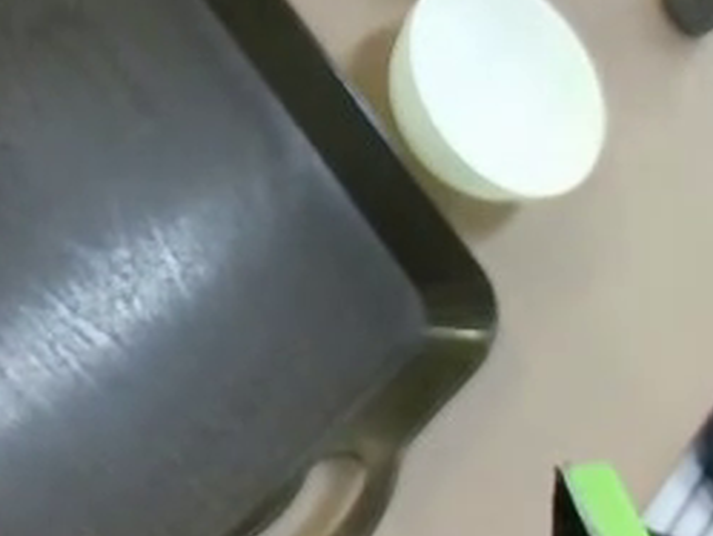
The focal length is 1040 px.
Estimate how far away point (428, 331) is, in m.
0.450
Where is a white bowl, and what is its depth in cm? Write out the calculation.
Pixel: (496, 90)
Edge pixels: (414, 11), (582, 180)
Size in pixels = √((582 - 414)² + (180 - 11)²) = 238 px
Real size ≈ 11.3 cm
Depth = focal length · real size / size in pixels = 1040 · 11.3 / 238 = 49.4 cm
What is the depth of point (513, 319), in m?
0.488
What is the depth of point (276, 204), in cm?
44.7
